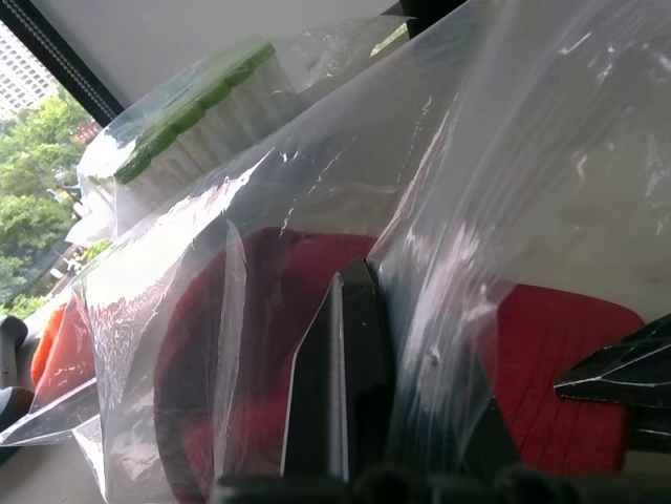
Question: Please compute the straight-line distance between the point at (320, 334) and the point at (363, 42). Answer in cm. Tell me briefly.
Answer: Measured in 3D, the distance from the point at (320, 334) to the point at (363, 42) is 37.8 centimeters.

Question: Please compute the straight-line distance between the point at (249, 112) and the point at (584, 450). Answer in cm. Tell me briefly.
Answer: Measured in 3D, the distance from the point at (249, 112) to the point at (584, 450) is 30.9 centimeters.

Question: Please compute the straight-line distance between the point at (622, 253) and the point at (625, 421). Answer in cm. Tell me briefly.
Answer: Measured in 3D, the distance from the point at (622, 253) to the point at (625, 421) is 7.3 centimeters.

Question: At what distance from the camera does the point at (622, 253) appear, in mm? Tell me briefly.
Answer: In this image, the depth of the point at (622, 253) is roughly 148 millimeters.

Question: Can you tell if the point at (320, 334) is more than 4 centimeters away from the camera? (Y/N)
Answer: Y

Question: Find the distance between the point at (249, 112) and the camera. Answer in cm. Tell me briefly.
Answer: The camera is separated from the point at (249, 112) by 32.9 centimeters.

